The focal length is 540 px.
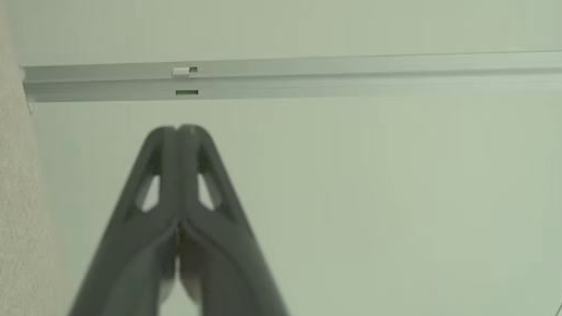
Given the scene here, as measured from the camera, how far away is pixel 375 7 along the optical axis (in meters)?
0.694

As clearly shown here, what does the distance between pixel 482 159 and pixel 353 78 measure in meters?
0.269

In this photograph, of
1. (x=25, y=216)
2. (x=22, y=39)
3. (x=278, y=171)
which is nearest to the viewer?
(x=25, y=216)

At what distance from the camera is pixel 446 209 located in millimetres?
954

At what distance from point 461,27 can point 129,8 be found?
1.408 feet

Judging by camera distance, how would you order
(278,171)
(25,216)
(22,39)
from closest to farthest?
(25,216) → (22,39) → (278,171)

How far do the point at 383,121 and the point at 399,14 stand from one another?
182mm

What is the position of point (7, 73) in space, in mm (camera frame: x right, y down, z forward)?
(-200, -62, 356)

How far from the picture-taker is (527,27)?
72.4 centimetres

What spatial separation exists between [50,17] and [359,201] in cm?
57.4

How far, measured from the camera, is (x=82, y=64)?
0.729 m

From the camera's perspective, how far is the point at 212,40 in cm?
72.5

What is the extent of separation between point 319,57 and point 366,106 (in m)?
0.123

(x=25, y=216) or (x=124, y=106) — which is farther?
(x=124, y=106)

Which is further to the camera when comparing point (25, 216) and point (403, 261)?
point (403, 261)

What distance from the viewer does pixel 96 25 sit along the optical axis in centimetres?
69.6

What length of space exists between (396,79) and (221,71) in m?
0.237

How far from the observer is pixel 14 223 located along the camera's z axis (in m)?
0.361

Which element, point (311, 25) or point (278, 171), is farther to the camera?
point (278, 171)

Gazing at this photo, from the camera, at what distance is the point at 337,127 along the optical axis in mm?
835

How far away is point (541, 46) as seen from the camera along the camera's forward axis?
2.456ft

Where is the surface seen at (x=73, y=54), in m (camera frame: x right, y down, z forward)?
(-0.297, -0.150, 0.719)

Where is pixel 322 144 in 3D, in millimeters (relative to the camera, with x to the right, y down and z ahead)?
(62, -22, 852)
